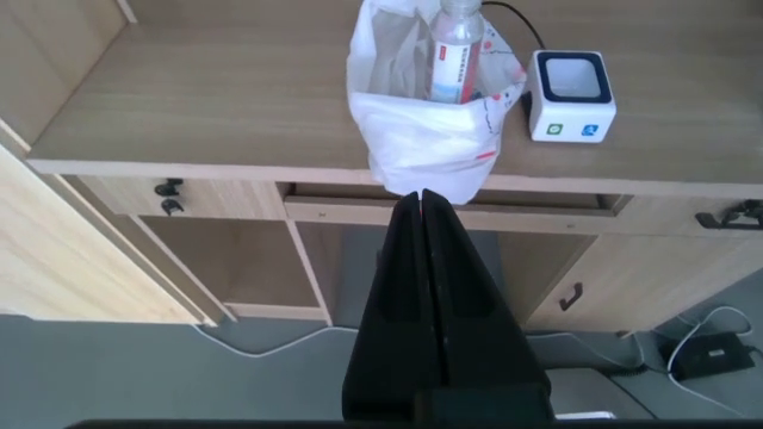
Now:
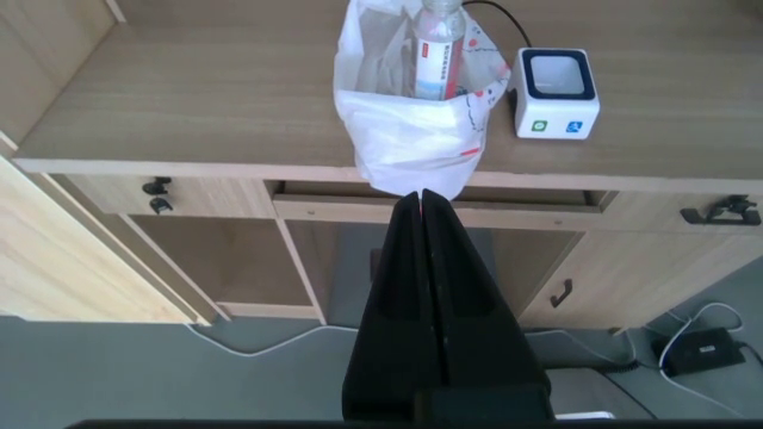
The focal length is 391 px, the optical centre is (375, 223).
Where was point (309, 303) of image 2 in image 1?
[316, 304]
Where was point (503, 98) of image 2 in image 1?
[518, 101]
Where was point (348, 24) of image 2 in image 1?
[361, 25]
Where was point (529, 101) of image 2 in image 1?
[545, 104]
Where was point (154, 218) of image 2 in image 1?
[164, 219]
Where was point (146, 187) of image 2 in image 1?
[157, 189]
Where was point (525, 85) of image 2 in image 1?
[540, 88]
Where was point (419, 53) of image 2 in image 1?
[436, 55]
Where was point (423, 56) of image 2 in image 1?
[441, 59]
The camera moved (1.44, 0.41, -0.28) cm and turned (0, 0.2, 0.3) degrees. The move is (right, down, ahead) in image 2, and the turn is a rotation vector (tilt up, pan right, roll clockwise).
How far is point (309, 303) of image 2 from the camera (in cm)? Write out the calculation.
Match in image 1: (316, 304)
Lens distortion: small
With the camera's turn undone = (316, 304) rotated by (0, -0.2, -0.3) degrees = (315, 304)
Parallax in x = 315 - 309 = 6 px, too small to triangulate
Depth ≈ 97.1 cm
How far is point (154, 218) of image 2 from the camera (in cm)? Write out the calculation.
Match in image 1: (164, 219)
Lens distortion: small
With the camera's turn undone = (164, 219) rotated by (0, -0.2, -0.3) degrees = (162, 220)
Parallax in x = 162 - 154 = 8 px, too small to triangulate
Depth ≈ 71.2 cm
